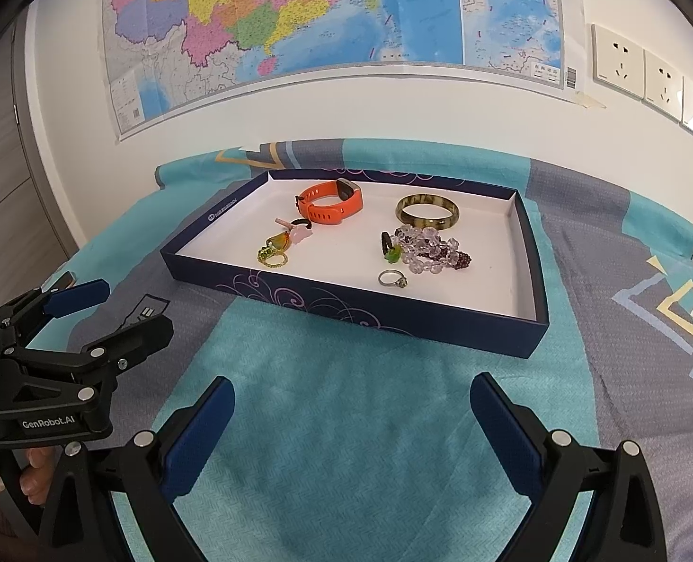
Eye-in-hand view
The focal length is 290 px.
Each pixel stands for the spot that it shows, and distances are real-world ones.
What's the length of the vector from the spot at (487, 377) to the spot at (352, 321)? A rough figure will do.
~0.10 metres
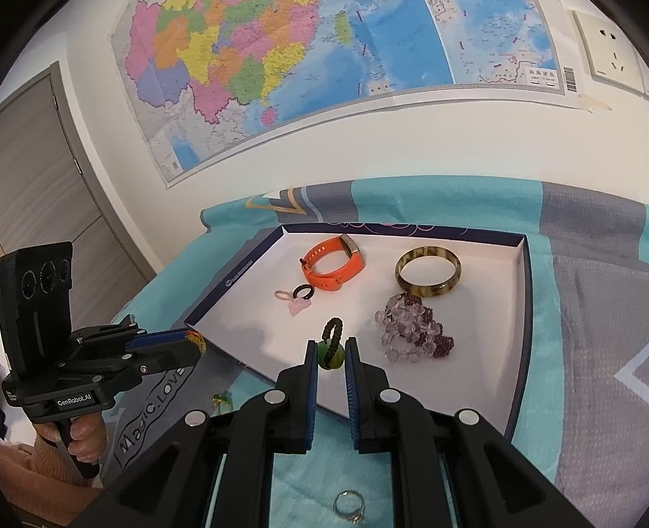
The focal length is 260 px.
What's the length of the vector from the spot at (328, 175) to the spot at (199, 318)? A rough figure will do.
~0.27 metres
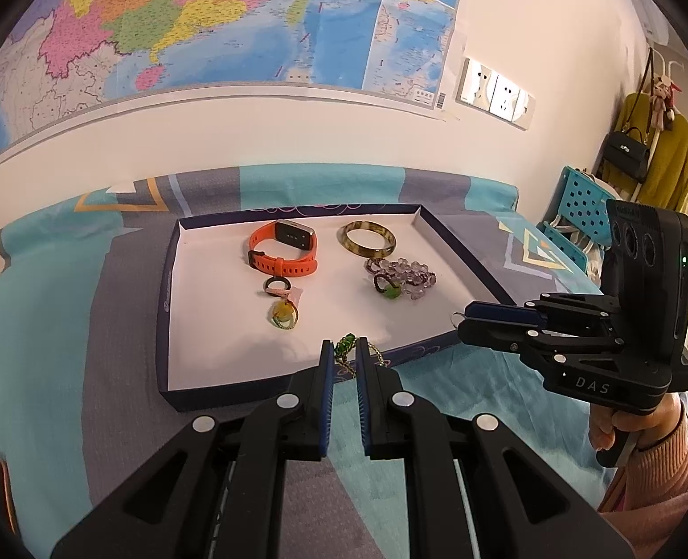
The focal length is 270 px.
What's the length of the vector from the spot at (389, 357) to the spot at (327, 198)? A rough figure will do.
~0.27 metres
